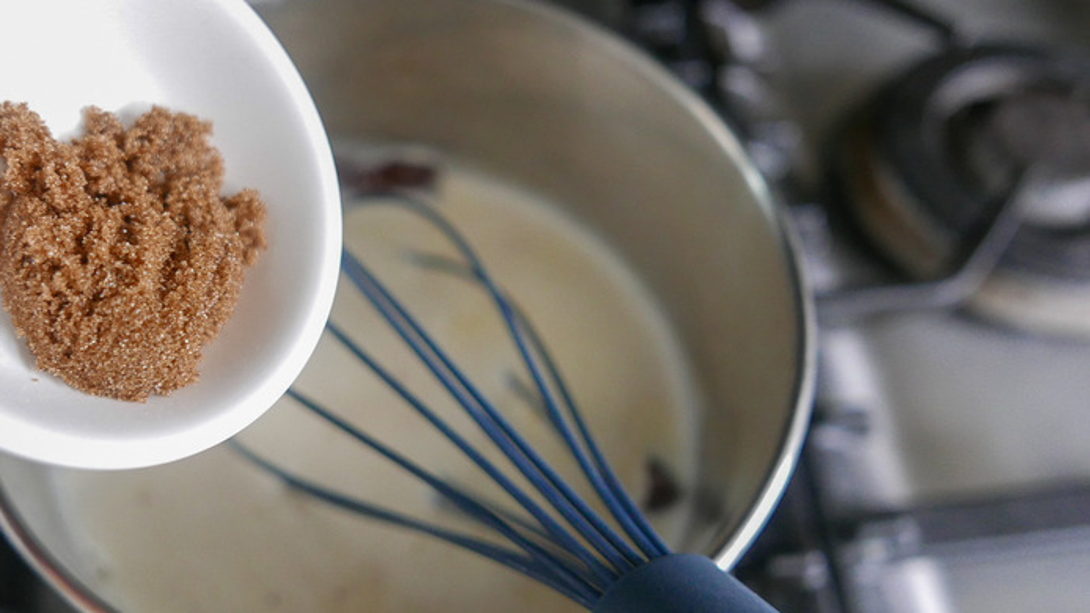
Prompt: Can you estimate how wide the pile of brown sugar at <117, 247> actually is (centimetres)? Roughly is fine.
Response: about 4 centimeters

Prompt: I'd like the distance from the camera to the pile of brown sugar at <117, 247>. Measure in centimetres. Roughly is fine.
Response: about 18 centimeters

